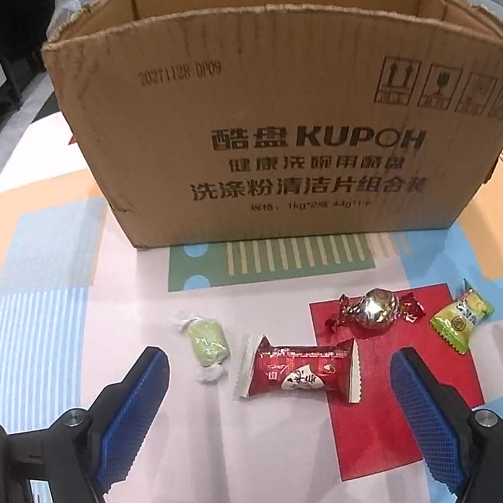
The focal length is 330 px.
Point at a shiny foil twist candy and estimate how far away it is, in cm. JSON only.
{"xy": [377, 308], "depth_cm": 17.6}
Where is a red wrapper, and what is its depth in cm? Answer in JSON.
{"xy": [270, 367], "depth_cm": 15.7}
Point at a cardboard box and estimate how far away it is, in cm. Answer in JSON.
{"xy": [245, 99], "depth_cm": 12.2}
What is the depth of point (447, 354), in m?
0.179
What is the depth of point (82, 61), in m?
0.093
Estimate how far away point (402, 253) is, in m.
0.216
